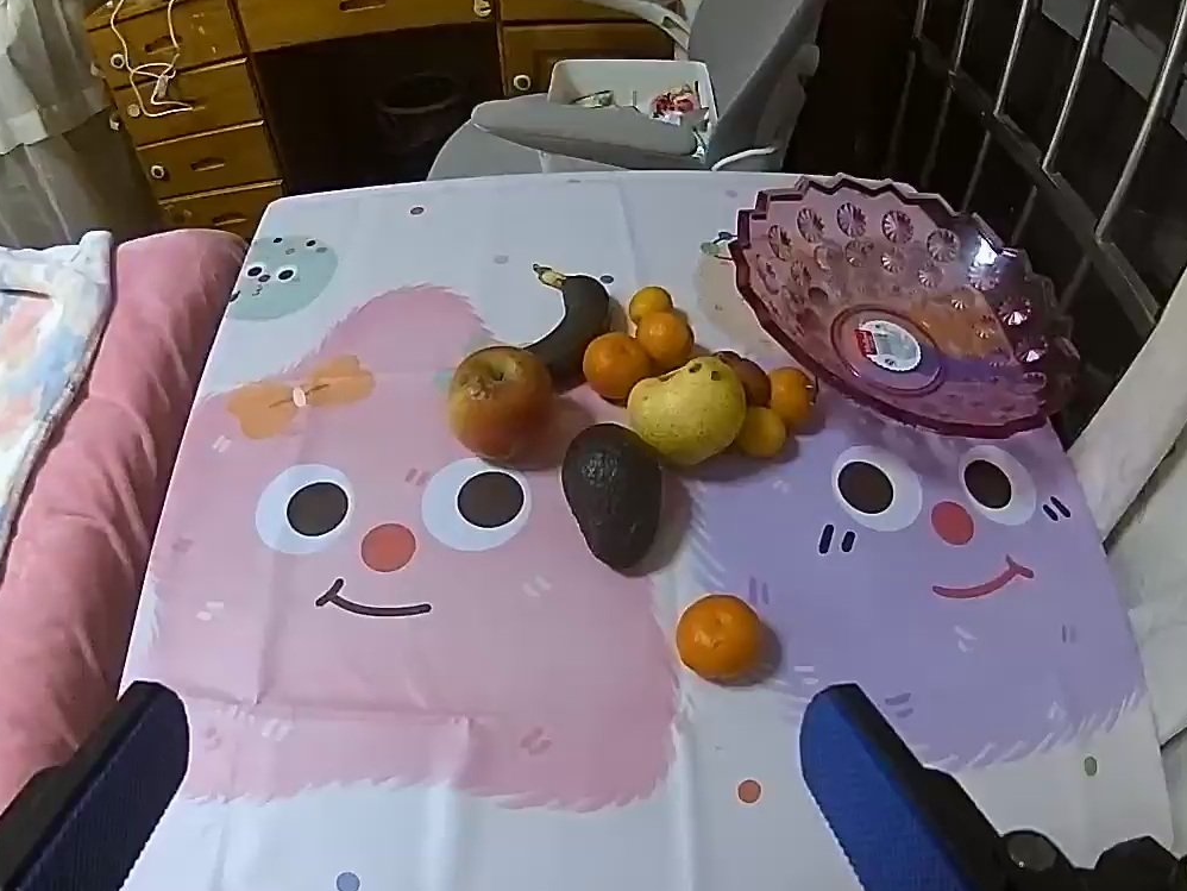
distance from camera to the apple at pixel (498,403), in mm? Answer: about 429 mm
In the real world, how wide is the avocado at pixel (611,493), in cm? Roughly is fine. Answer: about 6 cm
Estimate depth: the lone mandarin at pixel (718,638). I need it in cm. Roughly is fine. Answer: about 36 cm
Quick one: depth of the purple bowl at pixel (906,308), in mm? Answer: about 517 mm
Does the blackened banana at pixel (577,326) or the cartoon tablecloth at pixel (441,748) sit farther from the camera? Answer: the blackened banana
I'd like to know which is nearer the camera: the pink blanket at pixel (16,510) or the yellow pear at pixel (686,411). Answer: the yellow pear
